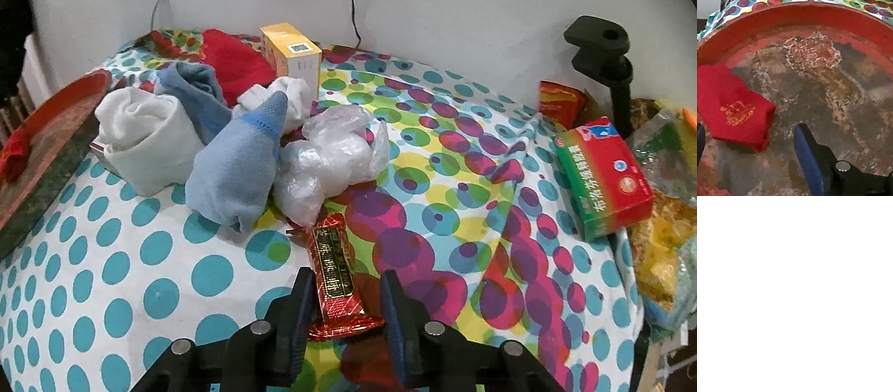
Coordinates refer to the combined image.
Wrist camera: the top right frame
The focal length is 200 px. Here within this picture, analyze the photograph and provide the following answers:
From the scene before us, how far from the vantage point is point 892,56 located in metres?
0.266

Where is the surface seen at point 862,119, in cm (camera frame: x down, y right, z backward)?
(2.5, 7.7, -21.8)

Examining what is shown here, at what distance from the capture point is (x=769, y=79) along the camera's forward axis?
24.4 centimetres

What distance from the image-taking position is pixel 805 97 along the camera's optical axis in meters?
0.232

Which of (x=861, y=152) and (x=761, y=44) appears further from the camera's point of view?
(x=761, y=44)

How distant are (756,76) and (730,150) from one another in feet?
0.323

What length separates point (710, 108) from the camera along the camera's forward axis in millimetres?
171

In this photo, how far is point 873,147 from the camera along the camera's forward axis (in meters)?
0.200

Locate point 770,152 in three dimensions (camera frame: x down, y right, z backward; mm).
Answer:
(56, -23, -196)

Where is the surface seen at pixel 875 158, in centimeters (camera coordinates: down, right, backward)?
(6.5, 8.8, -19.3)

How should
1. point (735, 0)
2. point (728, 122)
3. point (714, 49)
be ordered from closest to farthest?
point (728, 122) → point (714, 49) → point (735, 0)

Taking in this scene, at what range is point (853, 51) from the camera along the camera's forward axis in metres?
0.272

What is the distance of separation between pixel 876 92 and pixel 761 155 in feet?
0.506

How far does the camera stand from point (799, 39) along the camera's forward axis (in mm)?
283

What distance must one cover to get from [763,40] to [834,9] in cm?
11.8

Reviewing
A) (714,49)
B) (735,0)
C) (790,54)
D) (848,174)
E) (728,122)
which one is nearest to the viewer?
(848,174)

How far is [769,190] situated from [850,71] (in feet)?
0.565

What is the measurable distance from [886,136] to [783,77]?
0.143m

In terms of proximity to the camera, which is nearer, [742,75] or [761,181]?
[761,181]

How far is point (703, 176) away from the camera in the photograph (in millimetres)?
176

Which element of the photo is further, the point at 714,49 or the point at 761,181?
the point at 714,49

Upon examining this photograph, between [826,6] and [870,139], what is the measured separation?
0.192 m

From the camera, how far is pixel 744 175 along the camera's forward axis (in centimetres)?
18.1
